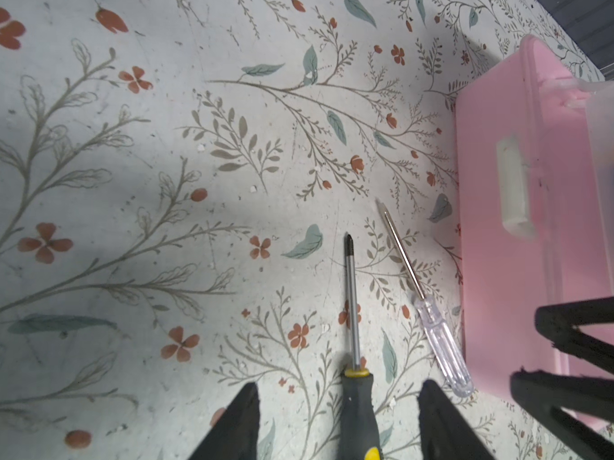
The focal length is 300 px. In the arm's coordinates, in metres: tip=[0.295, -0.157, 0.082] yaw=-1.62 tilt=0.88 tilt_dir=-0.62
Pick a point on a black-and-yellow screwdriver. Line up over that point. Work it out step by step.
Black-and-yellow screwdriver: at (360, 454)
Going straight down, the gripper lands at: (257, 365)
Error right in the image: about 0.051 m
Error up in the image: about -0.043 m
Image right, in the arm's axes = (cos(yaw), sin(yaw)) = (cos(-1.62), sin(-1.62)) = (-0.049, -0.999)
Image up, in the arm's axes = (-sin(yaw), cos(yaw)) = (0.999, -0.049)
Move = error right * image right + error up * image up = 0.051 * (-0.049, -0.999) + (-0.043) * (0.999, -0.049) = (-0.045, -0.049) m
Target = tip + move = (0.295, -0.157) + (-0.045, -0.049) = (0.250, -0.206) m
Distance to move = sqrt((-0.045)^2 + (-0.049)^2) = 0.067 m
Lined up before moving (within 0.02 m)? 0.067 >= 0.02, so no
